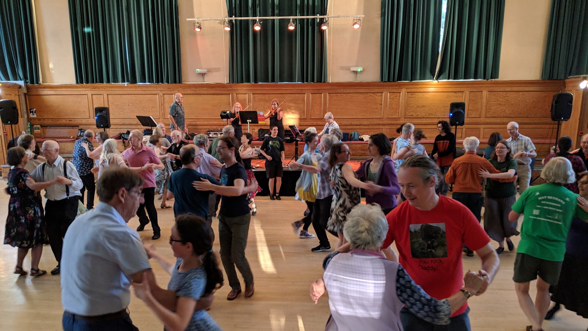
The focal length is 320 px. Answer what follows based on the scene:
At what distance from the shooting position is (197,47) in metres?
10.2

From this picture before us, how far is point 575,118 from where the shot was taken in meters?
8.20

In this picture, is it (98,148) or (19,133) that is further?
(19,133)

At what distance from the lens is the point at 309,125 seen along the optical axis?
9977 millimetres

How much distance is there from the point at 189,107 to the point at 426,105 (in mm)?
7319

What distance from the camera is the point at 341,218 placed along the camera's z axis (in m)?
2.94

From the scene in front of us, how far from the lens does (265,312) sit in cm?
279

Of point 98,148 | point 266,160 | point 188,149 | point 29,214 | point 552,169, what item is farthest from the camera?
point 266,160

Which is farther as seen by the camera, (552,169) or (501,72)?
(501,72)

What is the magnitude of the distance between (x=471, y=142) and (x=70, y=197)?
4.39 metres

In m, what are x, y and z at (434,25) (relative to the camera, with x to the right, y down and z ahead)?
(4.15, -4.12, 9.52)

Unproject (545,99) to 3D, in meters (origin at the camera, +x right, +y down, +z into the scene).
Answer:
(7.28, -1.90, 9.36)

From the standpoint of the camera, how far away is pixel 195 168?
2.85m

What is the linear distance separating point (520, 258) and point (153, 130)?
5.19 m

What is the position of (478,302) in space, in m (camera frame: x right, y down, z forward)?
(1.67, 1.24, 2.93)

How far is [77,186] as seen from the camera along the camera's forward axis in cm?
339

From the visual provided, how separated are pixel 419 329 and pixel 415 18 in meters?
9.94

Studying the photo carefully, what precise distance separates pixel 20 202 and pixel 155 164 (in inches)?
53.5

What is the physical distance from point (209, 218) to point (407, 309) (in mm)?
2690

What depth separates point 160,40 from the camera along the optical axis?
10062mm

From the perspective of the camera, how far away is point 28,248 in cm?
331

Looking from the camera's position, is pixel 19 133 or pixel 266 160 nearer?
pixel 266 160

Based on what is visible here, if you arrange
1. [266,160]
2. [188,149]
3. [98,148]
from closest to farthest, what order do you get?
[188,149] < [98,148] < [266,160]
